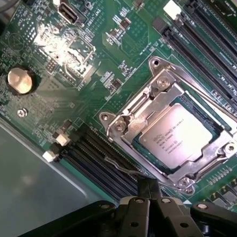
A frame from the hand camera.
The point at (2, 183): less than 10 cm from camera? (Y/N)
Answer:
N
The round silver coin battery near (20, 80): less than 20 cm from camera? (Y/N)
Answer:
Y
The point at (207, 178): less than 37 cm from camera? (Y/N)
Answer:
Y
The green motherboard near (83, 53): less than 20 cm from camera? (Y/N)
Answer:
Y
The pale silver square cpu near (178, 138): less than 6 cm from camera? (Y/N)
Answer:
N
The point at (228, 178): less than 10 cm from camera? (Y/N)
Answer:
N
